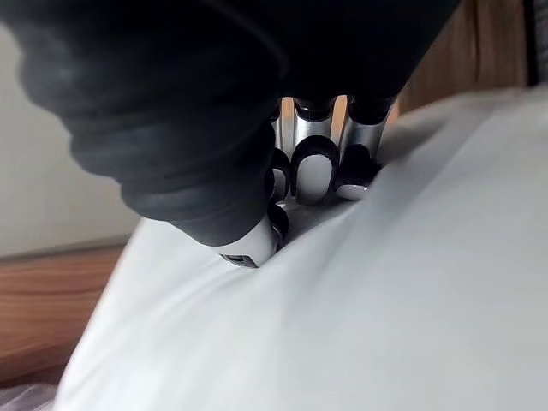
Of the spot at pixel (449, 390) and the spot at pixel (328, 263), is the latter farther from the camera? Yes or no? Answer: Yes
For this image, is the camera closer to the spot at pixel (69, 109) or not, when compared with the spot at pixel (493, 221)? Yes or no? Answer: Yes
Are the camera and the spot at pixel (258, 205) separated by more than 20 cm? Yes or no? Answer: No
